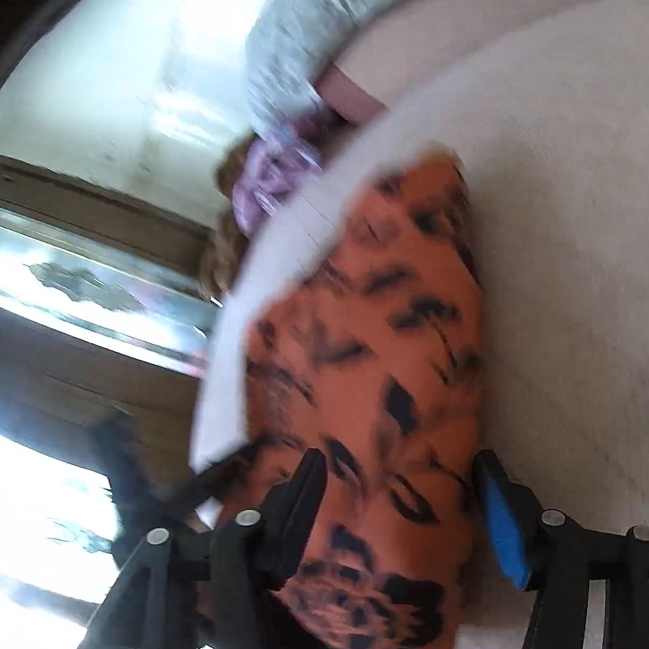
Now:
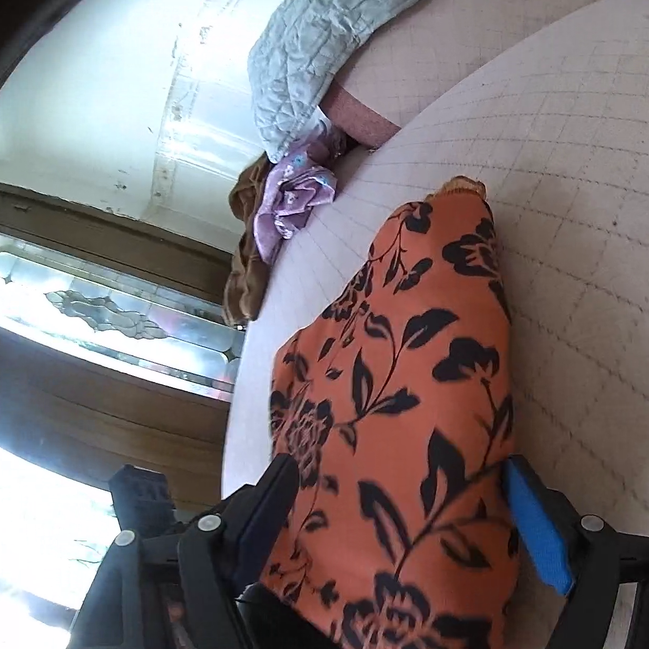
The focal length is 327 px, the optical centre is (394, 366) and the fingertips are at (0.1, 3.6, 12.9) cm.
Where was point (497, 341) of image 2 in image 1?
[460, 297]
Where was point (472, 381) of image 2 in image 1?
[426, 329]
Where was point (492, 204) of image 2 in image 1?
[468, 175]
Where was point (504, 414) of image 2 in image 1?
[468, 370]
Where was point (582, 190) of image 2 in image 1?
[562, 165]
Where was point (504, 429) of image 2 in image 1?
[466, 384]
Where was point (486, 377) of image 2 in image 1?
[441, 325]
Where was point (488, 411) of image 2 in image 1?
[444, 358]
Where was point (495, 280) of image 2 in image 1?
[463, 242]
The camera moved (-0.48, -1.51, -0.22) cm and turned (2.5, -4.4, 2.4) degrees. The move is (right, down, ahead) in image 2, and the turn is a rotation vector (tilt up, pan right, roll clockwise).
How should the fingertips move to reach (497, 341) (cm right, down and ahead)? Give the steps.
In image 1: (460, 297)
Lens distortion: small
Without the rotation = (460, 297) rotated by (-2.5, 4.4, -2.4) degrees = (483, 307)
Shift in y = 307 - 341 = -34 px
Pixels from centre = 307 - 366 = -59 px
Depth = (focal length * move down - pixels from centre * move ahead) / shift = (327 * (-1.51) - (-59) * (-0.22)) / (-34) = (-493.77 - 12.98) / (-34) = -506.75 / (-34) = 14.9 cm
Right of the camera ≈ 4.9 cm
Down from the camera ≈ -1.2 cm
Offset = (right, down, depth) - fingertips = (4.9, -1.2, 14.9) - (0.1, 3.6, 12.9) = (4.8, -4.8, 2.0) cm
Between the fingers? no
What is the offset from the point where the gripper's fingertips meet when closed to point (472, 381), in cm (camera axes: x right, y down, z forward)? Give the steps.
In image 1: (426, 329)
Lens distortion: small
Without the rotation = (426, 329) rotated by (-2.5, 4.4, -2.4) degrees = (450, 341)
Shift in y = 341 - 381 = -40 px
Pixels from centre = 341 - 366 = -25 px
Depth = (focal length * move down - pixels from centre * move ahead) / shift = (327 * (-1.51) - (-25) * (-0.22)) / (-40) = (-493.77 - 5.5) / (-40) = -499.27 / (-40) = 12.5 cm
Right of the camera = (x - centre x) * depth / focal length = (472 - 394) * 12.5 / 327 = 3.0 cm
Down from the camera = (y - centre y) * depth / focal length = (381 - 366) * 12.5 / 327 = 0.6 cm
Offset = (right, down, depth) - fingertips = (3.0, 0.6, 12.5) - (0.1, 3.6, 12.9) = (2.9, -3.0, -0.4) cm
Between the fingers? no
